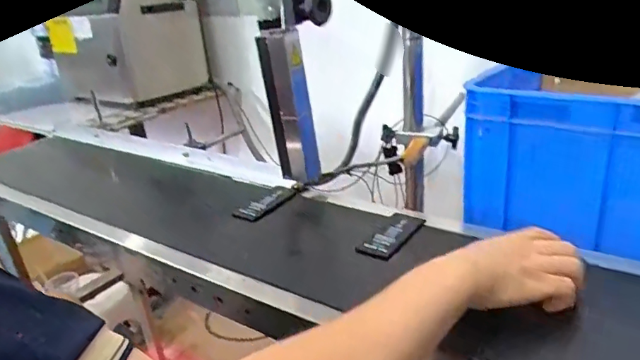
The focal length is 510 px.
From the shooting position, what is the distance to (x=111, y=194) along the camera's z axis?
123.2cm

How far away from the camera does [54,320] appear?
1.486ft

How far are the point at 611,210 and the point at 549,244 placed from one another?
26.5 centimetres

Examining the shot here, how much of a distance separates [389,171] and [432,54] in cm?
25.6

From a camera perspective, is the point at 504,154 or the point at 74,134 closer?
the point at 504,154

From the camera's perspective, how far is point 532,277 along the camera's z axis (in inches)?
17.36

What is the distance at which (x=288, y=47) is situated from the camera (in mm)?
643

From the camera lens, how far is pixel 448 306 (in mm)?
389

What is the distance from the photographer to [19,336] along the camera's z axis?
1.339ft

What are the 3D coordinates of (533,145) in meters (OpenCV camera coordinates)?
(0.297, -0.048, 0.705)

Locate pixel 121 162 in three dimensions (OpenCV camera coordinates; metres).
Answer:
(-0.469, -0.043, 1.201)

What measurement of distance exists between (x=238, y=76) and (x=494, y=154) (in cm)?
108.0

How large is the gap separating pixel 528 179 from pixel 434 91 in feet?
1.229

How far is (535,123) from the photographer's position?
27.10 inches

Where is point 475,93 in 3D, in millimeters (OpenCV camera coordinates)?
(218, -122, 714)

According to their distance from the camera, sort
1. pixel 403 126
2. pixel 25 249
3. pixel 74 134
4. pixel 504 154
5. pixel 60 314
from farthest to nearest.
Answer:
1. pixel 25 249
2. pixel 74 134
3. pixel 403 126
4. pixel 504 154
5. pixel 60 314

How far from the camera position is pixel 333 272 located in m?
0.790

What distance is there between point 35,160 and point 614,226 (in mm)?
1044

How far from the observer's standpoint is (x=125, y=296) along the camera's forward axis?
1541mm

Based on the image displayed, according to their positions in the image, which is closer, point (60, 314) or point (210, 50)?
point (60, 314)

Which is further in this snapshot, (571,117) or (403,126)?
(403,126)

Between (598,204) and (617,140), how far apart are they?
0.090 m

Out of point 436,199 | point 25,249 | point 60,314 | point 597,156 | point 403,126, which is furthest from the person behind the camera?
point 25,249
